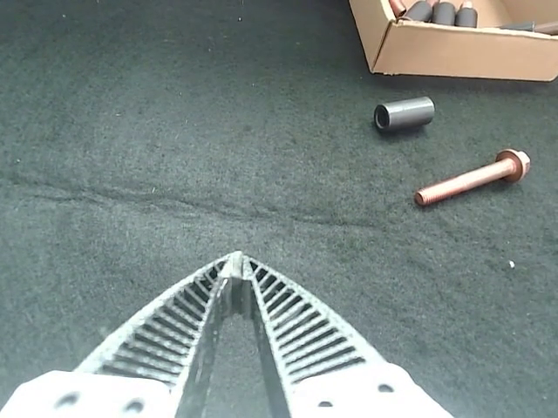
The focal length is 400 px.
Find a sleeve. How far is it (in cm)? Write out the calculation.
Pixel: (404, 115)
Endpoints: (374, 120), (434, 110)
Span in pixels = √((434 − 374)² + (120 − 110)²) = 61 px
True span ≈ 3.6 cm
Distance from the camera = focal length × true span ÷ span in pixels = 400 × 3.6 ÷ 61 = 23.6 cm
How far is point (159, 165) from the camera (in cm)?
20.6
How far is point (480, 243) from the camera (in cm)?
21.6
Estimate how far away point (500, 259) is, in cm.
21.3
